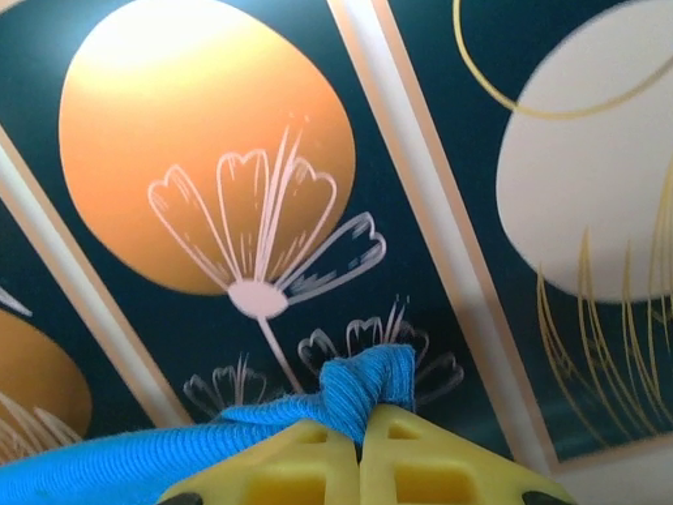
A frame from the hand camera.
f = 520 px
(1) Which one is more distant from the lens: the surface at (21, 215) or the surface at (69, 34)? Tell me briefly.
Solution: The surface at (21, 215) is the more distant one.
(2) Which one is more distant from the lens: the surface at (518, 457) or the surface at (134, 71)? Tell me briefly.
Solution: The surface at (518, 457) is the more distant one.
(3) Which one is more distant from the lens: the surface at (274, 50) or the surface at (287, 292)? Tell me briefly.
Solution: The surface at (287, 292) is the more distant one.
(4) How far into the scene is the surface at (137, 210), counting from the camera? Tell me briefly.
Solution: About 18.8 in from the camera.
(5) In three-dimensional space, how far apart are the surface at (69, 34) and the surface at (21, 215)? Tell me briefly.
Solution: I get 7.0 in.
(6) Quick check: how far is the surface at (287, 292) from the surface at (518, 457)? Tell me briefly.
Solution: About 11.9 in, straight-line.
